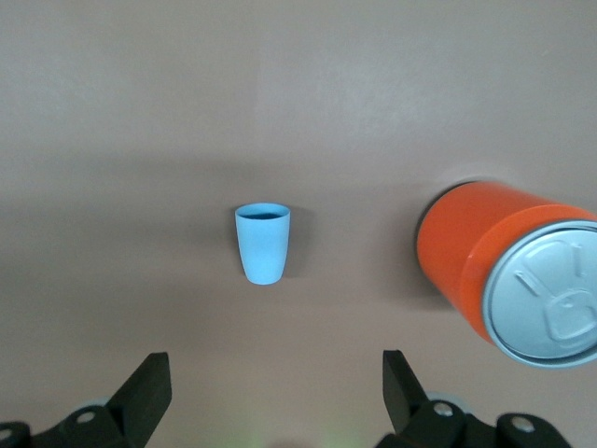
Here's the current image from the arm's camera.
How far forward of the tool tip is the cup located at 262,221, along the tool axis in millimetres?
about 334 mm
Relative to the gripper, is the cup located at 262,221 on the left?
yes
Using the camera on my hand, how far up or down is the cup located at 262,221 from where I point in millimetres?
up: 26 mm
